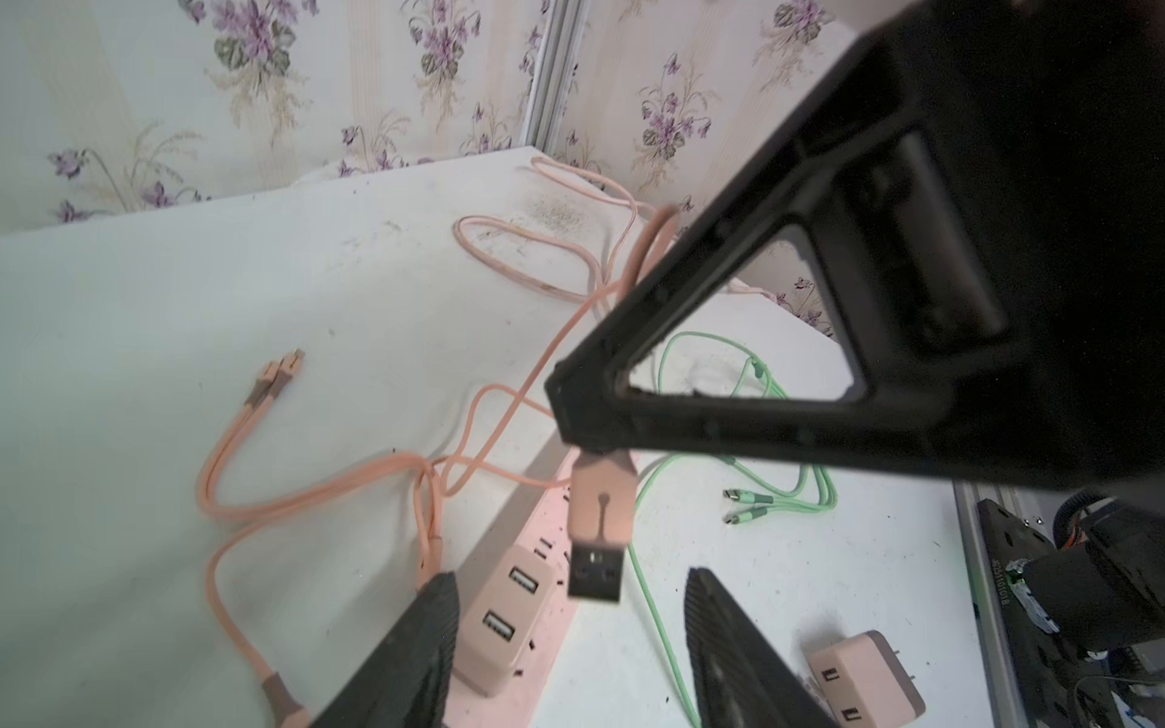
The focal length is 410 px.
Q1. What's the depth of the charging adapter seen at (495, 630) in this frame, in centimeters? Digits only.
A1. 15.4

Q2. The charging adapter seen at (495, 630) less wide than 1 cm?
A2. no

